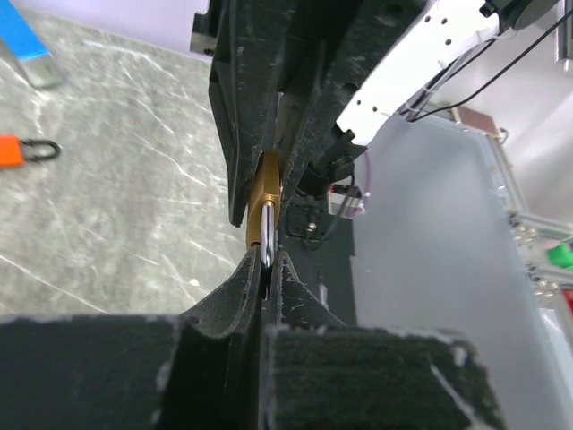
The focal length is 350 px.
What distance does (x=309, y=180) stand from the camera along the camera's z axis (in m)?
0.52

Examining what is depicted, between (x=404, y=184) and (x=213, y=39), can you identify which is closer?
(x=213, y=39)

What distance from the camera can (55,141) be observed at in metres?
0.47

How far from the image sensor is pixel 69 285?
394 millimetres

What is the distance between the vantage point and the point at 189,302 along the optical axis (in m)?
0.43

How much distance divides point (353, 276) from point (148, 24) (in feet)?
1.84

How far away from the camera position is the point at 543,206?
1.17m

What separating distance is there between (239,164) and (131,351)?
0.417 feet

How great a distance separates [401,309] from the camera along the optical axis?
0.53m

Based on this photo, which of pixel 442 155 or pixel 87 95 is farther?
pixel 442 155

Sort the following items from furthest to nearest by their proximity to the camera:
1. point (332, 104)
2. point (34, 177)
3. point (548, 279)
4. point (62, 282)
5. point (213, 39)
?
point (548, 279) → point (34, 177) → point (62, 282) → point (213, 39) → point (332, 104)

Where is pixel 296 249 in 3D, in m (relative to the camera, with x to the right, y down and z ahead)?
(0.017, 0.047, 0.514)

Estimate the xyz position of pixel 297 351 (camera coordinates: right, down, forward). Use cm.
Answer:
(0.1, 1.2, 3.2)

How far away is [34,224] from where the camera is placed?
16.23 inches

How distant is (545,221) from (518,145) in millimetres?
336

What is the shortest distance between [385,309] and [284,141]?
417mm

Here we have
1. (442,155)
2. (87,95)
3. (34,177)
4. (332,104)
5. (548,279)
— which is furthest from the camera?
(442,155)

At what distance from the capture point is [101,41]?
1.923 feet

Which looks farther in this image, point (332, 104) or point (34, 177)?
point (34, 177)

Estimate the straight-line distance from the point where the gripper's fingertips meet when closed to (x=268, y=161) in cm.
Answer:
4.3

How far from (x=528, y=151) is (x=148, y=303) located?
1.07m

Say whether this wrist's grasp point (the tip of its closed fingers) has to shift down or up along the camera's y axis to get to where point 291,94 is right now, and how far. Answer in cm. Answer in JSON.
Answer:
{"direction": "up", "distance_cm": 7.6}

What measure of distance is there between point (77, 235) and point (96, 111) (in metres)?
0.20

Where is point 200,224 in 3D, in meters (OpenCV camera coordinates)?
(-0.117, 0.010, 0.486)

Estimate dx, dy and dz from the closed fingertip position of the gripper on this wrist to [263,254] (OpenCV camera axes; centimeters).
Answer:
(-0.2, -0.4, -2.1)

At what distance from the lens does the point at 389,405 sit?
0.03m

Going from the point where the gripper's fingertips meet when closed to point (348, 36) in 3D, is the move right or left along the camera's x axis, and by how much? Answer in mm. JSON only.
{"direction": "right", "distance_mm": 28}
